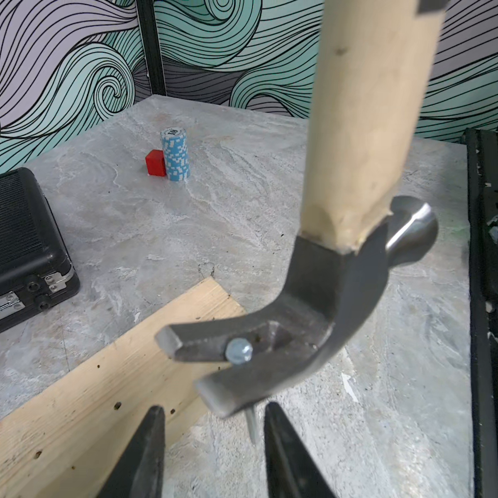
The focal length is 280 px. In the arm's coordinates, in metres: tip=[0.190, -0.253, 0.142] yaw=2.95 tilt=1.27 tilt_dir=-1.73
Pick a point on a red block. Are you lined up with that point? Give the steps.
Red block: pixel (155, 163)
Where the gripper would land if lowered straight down: (230, 488)
Error right in the image: about -0.111 m
Error up in the image: about 0.407 m
Image right, in the arm's axes = (cos(yaw), sin(yaw)) = (cos(2.95), sin(2.95)) = (-0.982, 0.190)
Image up, in the arm's axes = (-sin(yaw), cos(yaw)) = (-0.190, -0.982)
Move = error right * image right + error up * image up = -0.111 * (-0.982, 0.190) + 0.407 * (-0.190, -0.982) = (0.032, -0.421) m
New position = tip + move = (0.190, -0.253) + (0.032, -0.421) = (0.222, -0.674) m
Distance to move = sqrt(0.032^2 + (-0.421)^2) = 0.422 m
Lined up (within 0.02 m)? 0.422 >= 0.02, so no
